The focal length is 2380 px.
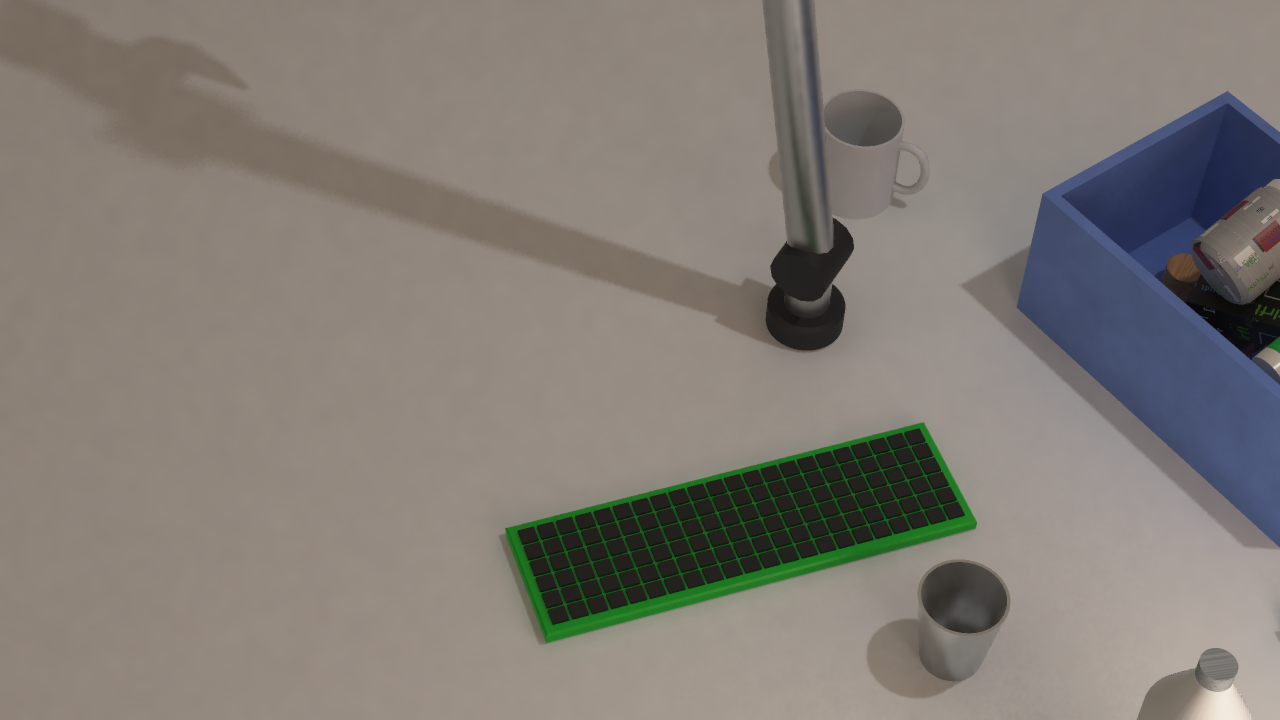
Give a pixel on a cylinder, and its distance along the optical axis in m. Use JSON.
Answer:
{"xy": [1181, 275], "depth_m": 2.471}

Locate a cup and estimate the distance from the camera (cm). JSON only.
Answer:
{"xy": [961, 611], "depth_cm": 219.5}

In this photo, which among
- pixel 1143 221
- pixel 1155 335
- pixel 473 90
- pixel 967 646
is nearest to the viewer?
pixel 967 646

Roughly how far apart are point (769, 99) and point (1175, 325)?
0.60 m

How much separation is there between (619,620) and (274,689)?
12.65 inches

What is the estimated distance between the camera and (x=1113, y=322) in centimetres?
235.1

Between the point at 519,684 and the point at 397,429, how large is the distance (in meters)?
0.32

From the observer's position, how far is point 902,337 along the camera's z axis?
2.45 meters

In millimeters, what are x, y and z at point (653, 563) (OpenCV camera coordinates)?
(13, 192, 2238)

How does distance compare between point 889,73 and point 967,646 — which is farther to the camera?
point 889,73

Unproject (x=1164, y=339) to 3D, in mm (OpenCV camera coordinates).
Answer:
(506, -20, 2294)

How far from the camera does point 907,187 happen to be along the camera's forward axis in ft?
8.35

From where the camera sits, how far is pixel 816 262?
2.34 metres

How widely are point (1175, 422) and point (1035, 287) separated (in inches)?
8.12

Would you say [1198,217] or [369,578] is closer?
[369,578]

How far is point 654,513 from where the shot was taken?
7.468 ft

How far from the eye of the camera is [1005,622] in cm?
222.4

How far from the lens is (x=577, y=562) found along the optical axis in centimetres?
223.3

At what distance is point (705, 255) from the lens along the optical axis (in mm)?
2516
